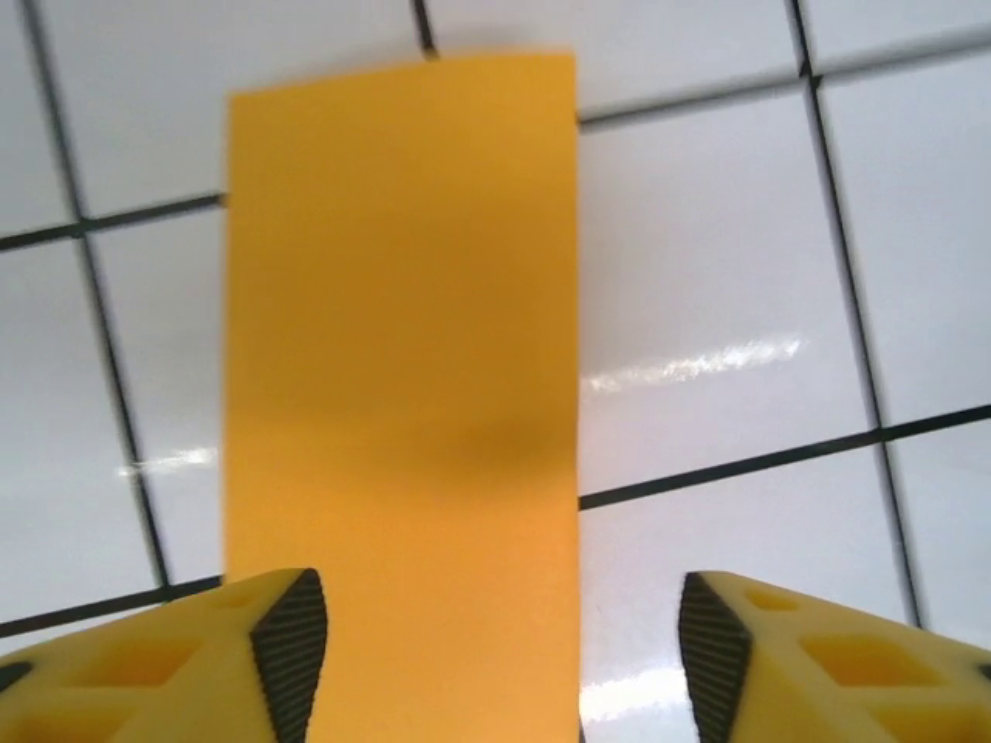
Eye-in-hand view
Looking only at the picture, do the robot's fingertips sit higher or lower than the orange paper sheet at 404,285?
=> The robot's fingertips are lower in the picture.
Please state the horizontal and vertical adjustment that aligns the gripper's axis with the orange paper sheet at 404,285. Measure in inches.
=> It's 1.0 inches to the left and 0.8 inches up in the gripper's frame.
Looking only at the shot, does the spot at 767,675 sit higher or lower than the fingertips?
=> The spot at 767,675 is lower in the shot.
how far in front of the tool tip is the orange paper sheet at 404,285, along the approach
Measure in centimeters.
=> I'd say 8.8 centimeters.
